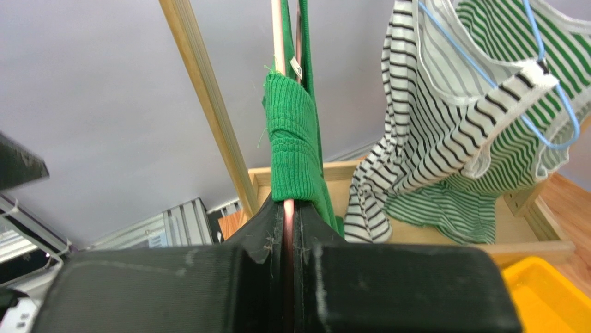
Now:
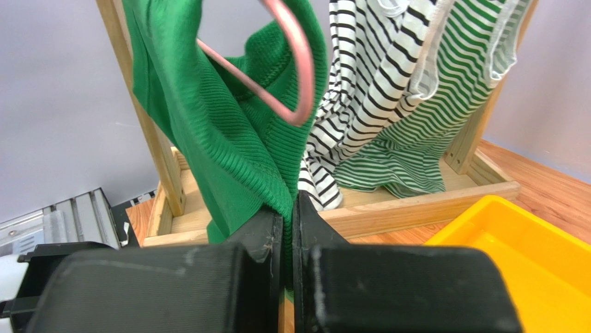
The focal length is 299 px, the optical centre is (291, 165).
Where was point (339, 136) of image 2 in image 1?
[393, 178]
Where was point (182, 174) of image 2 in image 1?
[259, 190]
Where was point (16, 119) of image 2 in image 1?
[146, 157]
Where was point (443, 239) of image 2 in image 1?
hidden
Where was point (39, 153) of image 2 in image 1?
[160, 177]
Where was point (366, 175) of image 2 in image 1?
[417, 210]
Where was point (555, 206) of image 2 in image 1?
out of view
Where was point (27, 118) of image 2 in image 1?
[153, 156]
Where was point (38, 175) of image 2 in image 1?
[159, 191]
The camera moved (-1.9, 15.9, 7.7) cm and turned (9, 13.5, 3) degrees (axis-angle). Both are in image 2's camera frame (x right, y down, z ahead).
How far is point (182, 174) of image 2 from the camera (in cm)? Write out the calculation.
Same point in image 1: (259, 190)
Lens distortion: small
Without the rotation = (259, 190) rotated by (-9, -13.5, -3) degrees = (185, 245)
Parallax in y = 245 - 174 = 71 px
Pixels from centre = 245 - 165 = 80 px
Depth = (focal length × move down - pixels from centre × move ahead) / parallax = (299 × 15.9 - 80 × 7.7) / 71 = (4754.1 - 616) / 71 = 4138.1 / 71 = 58.3 cm
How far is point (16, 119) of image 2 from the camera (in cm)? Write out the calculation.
Same point in image 1: (146, 157)
Lens distortion: small
Without the rotation = (146, 157) rotated by (-9, -13.5, -3) degrees = (44, 218)
Parallax in y = 218 - 119 = 99 px
Pixels from centre = 218 - 165 = 53 px
Depth = (focal length × move down - pixels from centre × move ahead) / parallax = (299 × 15.9 - 53 × 7.7) / 99 = (4754.1 - 408.1) / 99 = 4346 / 99 = 43.9 cm
